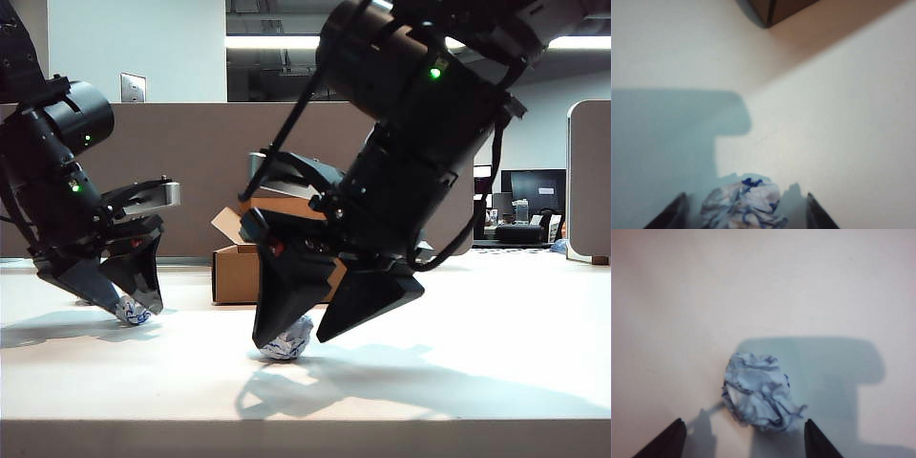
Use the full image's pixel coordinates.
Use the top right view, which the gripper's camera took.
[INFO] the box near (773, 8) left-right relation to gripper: right
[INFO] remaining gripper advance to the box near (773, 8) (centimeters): 5.6
